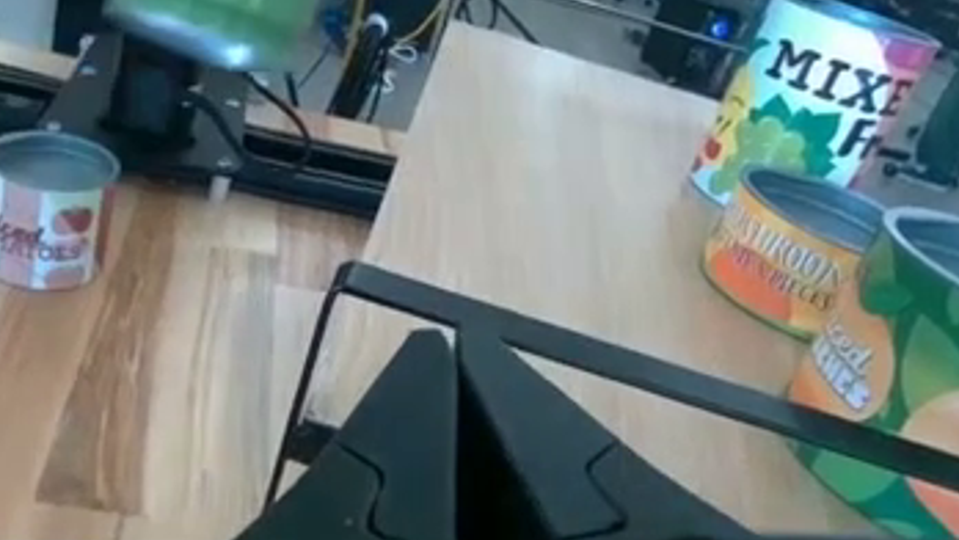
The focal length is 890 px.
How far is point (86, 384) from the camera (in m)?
0.39
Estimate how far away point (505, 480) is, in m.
0.07
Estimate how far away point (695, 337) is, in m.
0.26
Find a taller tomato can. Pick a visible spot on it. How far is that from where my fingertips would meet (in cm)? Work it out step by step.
Where the fingertips would meet: pixel (435, 369), depth ≈ 10.9 cm
Taller tomato can: pixel (828, 75), depth ≈ 33.3 cm
Forward = object depth - fingertip depth = 33.3 - 10.9 = 22.4 cm
Right of the fingertips ≈ 17.1 cm
Down from the fingertips ≈ -7.3 cm
Total distance = √(forward² + right² + down²) = √(22.4² + 17.1² + (-7.3)²) = 29.1 cm
